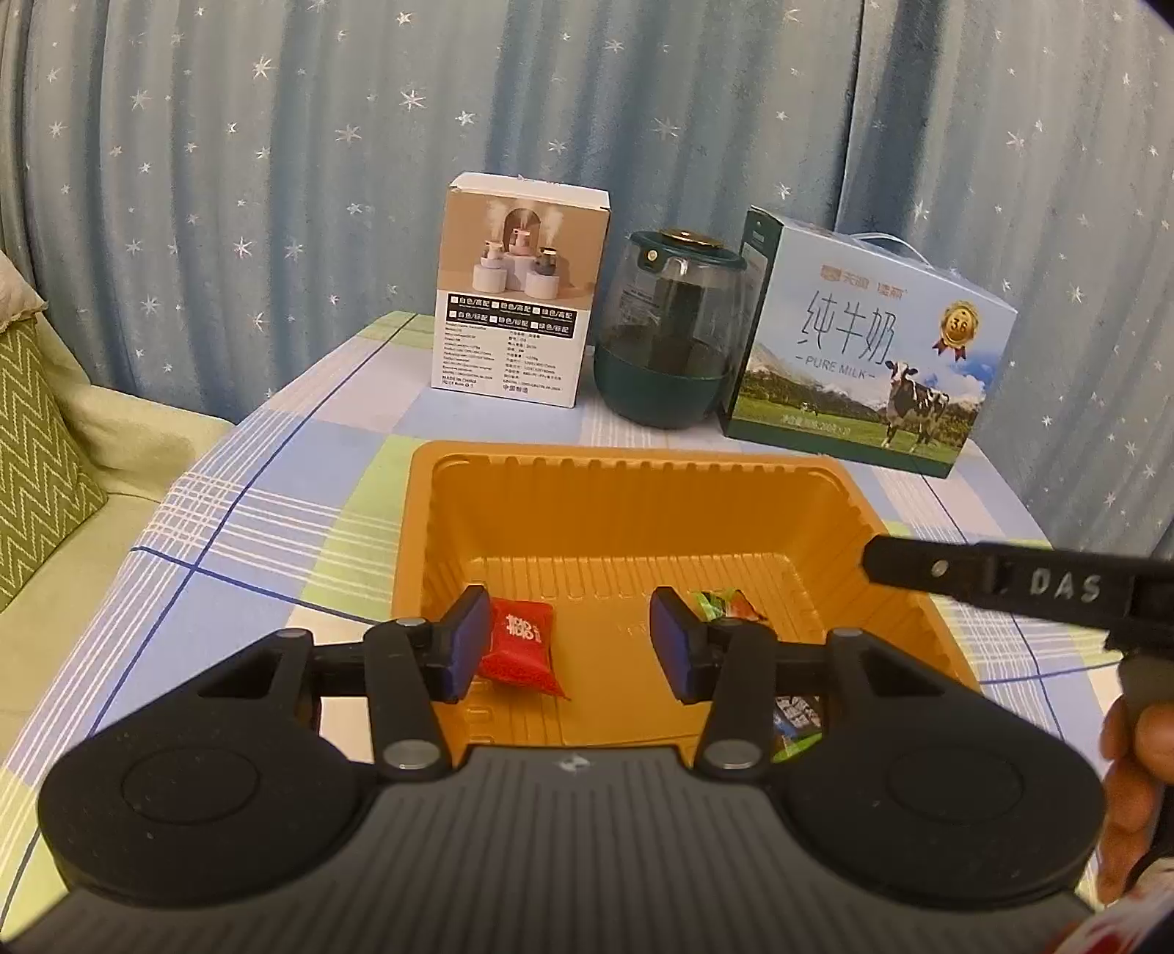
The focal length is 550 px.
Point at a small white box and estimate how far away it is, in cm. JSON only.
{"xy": [519, 227], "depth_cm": 41.0}
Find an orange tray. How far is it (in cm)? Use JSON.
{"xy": [585, 531], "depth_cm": 32.6}
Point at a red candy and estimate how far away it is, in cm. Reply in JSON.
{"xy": [519, 641], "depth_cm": 24.5}
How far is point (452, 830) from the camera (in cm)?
4.7
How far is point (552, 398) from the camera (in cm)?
49.3
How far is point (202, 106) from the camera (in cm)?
54.2
